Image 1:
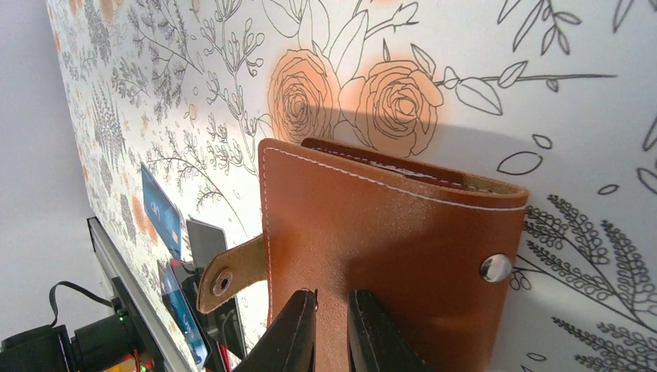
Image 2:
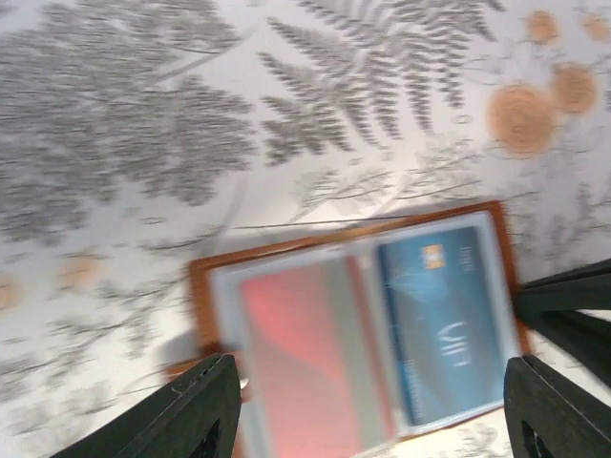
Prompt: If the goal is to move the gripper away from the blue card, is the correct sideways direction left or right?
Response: Left

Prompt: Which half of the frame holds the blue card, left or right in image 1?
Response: Left

